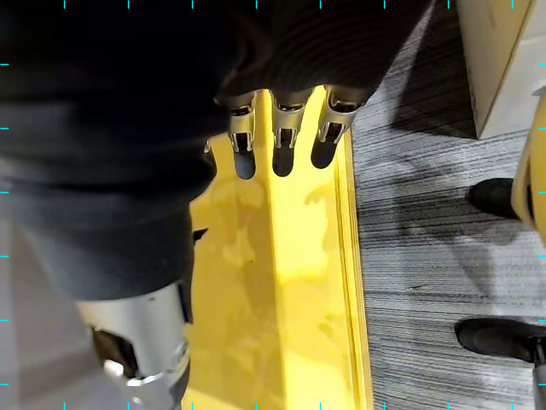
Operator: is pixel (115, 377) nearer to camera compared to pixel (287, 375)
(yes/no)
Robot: Yes.
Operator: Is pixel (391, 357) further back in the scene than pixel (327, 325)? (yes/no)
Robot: Yes.
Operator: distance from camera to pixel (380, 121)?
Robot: 54.8 cm.
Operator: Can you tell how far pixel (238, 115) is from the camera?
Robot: 11.3 cm.
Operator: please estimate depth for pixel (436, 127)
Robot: 49.2 cm.
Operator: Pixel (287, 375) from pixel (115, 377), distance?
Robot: 44.9 cm.
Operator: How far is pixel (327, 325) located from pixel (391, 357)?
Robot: 28.4 cm.
